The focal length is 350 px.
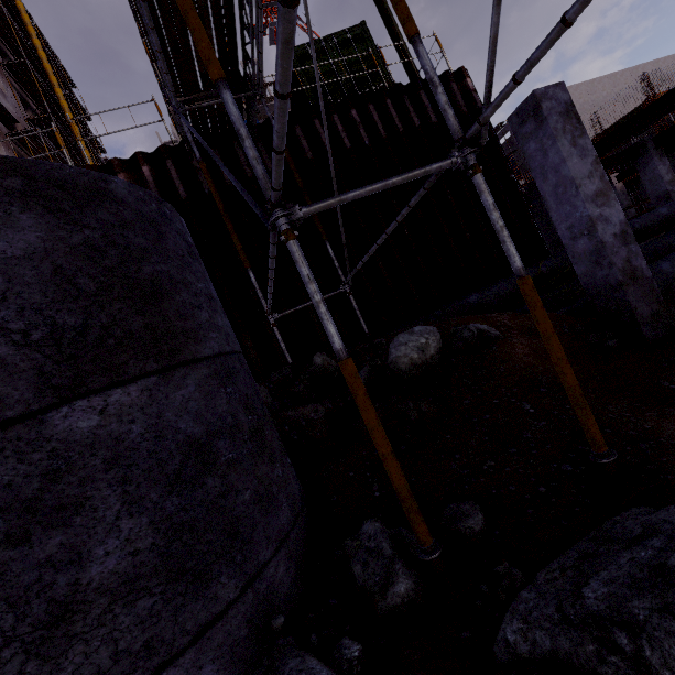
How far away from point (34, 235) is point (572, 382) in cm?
363

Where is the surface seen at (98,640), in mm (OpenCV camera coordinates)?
(-1190, 1509, 1757)

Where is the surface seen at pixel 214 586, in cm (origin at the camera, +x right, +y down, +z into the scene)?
(-74, 150, 212)

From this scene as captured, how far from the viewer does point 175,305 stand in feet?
8.71

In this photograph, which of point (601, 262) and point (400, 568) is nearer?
point (400, 568)

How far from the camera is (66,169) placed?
2341 millimetres

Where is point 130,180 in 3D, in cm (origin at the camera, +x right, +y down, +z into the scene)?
(-437, -331, 752)

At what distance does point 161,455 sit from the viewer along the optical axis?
7.08 feet

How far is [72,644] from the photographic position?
67.4 inches

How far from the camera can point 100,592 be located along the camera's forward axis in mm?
1808

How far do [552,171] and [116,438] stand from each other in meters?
6.55

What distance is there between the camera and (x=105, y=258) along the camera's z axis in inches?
91.5

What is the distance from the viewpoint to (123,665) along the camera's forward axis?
70.2 inches

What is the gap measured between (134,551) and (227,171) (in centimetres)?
303

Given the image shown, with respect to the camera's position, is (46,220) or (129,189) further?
(129,189)

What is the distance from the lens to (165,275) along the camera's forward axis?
8.84ft

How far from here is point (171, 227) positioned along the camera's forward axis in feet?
10.1

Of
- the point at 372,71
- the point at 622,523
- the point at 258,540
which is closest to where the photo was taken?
the point at 622,523

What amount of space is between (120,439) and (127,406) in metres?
0.19

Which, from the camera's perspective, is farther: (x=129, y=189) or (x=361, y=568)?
(x=129, y=189)

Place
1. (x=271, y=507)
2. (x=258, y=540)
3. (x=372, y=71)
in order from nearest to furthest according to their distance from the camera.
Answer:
(x=258, y=540) → (x=271, y=507) → (x=372, y=71)

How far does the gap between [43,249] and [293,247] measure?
1446 mm

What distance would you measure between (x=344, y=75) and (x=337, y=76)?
189 millimetres
